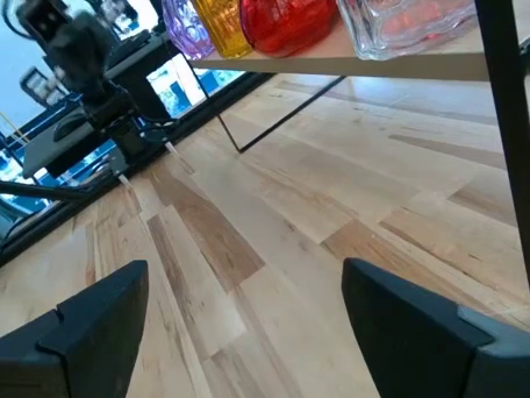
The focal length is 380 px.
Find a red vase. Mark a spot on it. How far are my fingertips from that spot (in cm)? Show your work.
Where the fingertips would meet: pixel (248, 275), depth ~ 10.9 cm
Red vase: pixel (286, 25), depth ~ 23.3 cm
Ahead = object depth - fingertip depth = 23.3 - 10.9 = 12.4 cm
Right of the fingertips ~ 3.6 cm
Down from the fingertips ~ -13.4 cm
Straight-line distance = sqrt(ahead**2 + right**2 + down**2) = sqrt(12.4**2 + 3.6**2 + (-13.4)**2) = 18.6 cm
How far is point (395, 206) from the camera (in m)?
0.305
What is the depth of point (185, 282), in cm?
37.4
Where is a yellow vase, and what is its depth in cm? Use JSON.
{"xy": [229, 40], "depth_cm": 32.2}
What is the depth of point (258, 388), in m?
0.245
